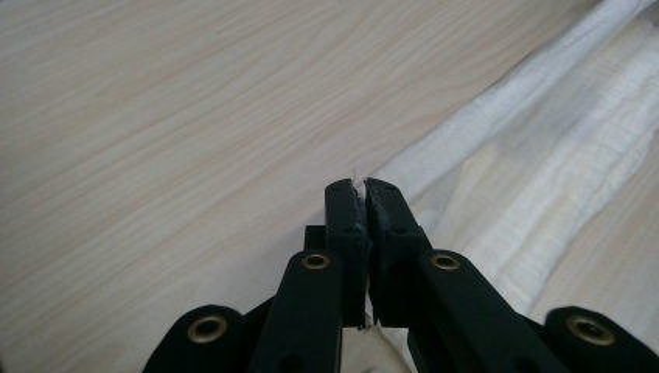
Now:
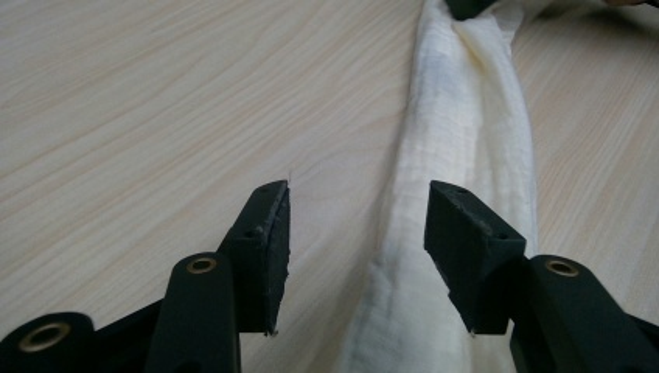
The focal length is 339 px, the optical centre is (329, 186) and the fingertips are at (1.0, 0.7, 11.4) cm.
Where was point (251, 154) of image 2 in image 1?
[302, 143]
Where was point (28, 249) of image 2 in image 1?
[115, 213]
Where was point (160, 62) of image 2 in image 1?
[226, 60]
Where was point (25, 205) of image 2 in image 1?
[113, 177]
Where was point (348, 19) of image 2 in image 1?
[398, 23]
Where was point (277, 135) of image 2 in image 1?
[326, 128]
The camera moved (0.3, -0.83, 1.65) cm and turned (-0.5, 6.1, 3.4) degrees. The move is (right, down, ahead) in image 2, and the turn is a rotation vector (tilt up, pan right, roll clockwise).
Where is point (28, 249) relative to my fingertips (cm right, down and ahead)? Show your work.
In image 1: (115, 213)
Lens distortion: small
Without the rotation = (115, 213) rotated by (0.5, -6.1, -3.4) degrees = (63, 227)
Shift in x = 63 - 28 = 35 px
Pixels from centre = 63 - 329 = -266 px
Depth = (focal length * move right - pixels from centre * move ahead) / shift = (339 * 0.3 - (-266) * 1.65) / 35 = (101.7 - (-438.9)) / 35 = 540.6 / 35 = 15.4 cm
Right of the camera = (x - centre x) * depth / focal length = (28 - 329) * 15.4 / 339 = -13.7 cm
Down from the camera = (y - centre y) * depth / focal length = (249 - 186) * 15.4 / 339 = 2.9 cm
Offset = (right, down, depth) - fingertips = (-13.7, 2.9, 15.4) - (1.0, 0.7, 11.4) = (-14.7, 2.2, 4.0) cm
Would the fingertips close on that exact spot? no
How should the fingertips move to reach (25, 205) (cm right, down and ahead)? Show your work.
In image 1: (113, 177)
Lens distortion: small
Without the rotation = (113, 177) rotated by (0.5, -6.1, -3.4) degrees = (58, 188)
Shift in x = 58 - 25 = 33 px
Pixels from centre = 58 - 329 = -271 px
Depth = (focal length * move right - pixels from centre * move ahead) / shift = (339 * 0.3 - (-271) * 1.65) / 33 = (101.7 - (-447.15)) / 33 = 548.85 / 33 = 16.6 cm
Right of the camera ~ -15.1 cm
Down from the camera ~ 0.9 cm
Offset = (right, down, depth) - fingertips = (-15.1, 0.9, 16.6) - (1.0, 0.7, 11.4) = (-16.1, 0.2, 5.2) cm
Would the fingertips close on that exact spot? no
